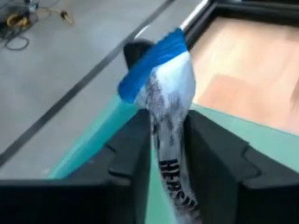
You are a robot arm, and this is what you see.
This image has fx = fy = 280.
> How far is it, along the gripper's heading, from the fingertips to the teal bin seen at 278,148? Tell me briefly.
Close to 7.5 cm.
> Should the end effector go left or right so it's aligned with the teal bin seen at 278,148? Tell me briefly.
My answer: right.
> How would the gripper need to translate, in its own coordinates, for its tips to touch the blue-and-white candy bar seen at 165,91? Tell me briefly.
It needs 0.2 cm left, 1.5 cm up and 0.5 cm back.
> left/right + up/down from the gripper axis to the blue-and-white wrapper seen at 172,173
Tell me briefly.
It needs 0.1 cm right and 1.4 cm down.
